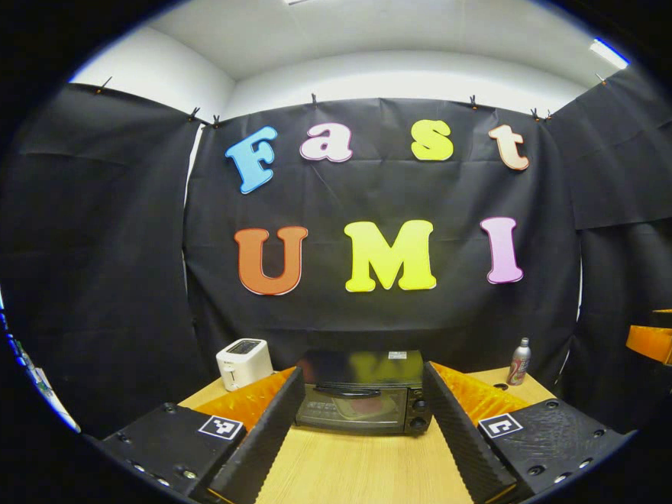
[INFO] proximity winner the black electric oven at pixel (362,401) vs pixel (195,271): the black electric oven at pixel (362,401)
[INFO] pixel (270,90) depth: 102.8 cm
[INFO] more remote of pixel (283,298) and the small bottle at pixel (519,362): pixel (283,298)
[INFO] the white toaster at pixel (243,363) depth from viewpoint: 58.6 cm
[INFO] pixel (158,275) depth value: 76.8 cm
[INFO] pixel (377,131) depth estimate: 90.1 cm
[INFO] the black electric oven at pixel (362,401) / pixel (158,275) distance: 86.8 cm
